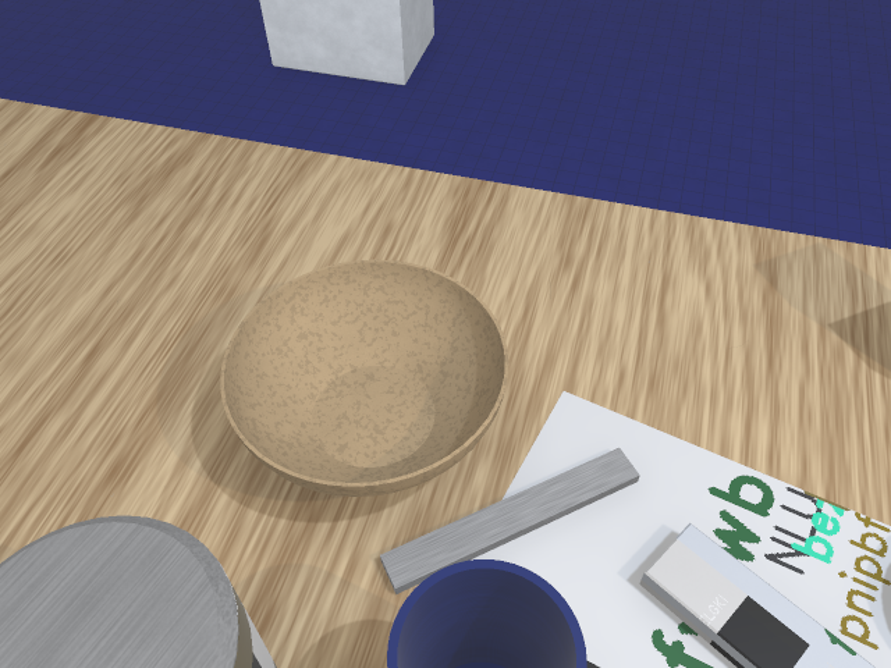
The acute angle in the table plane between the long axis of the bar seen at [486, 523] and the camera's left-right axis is 26°.
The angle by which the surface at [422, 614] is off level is 89°.
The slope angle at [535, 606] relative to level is 89°.
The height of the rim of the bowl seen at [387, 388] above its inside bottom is 3.9 cm.
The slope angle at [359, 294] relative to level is 60°.
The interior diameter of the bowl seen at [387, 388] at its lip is 11.6 cm.
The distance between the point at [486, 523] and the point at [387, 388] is 8.2 cm.
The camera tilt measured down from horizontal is 49°.
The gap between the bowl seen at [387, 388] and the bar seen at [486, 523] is 2.1 cm.
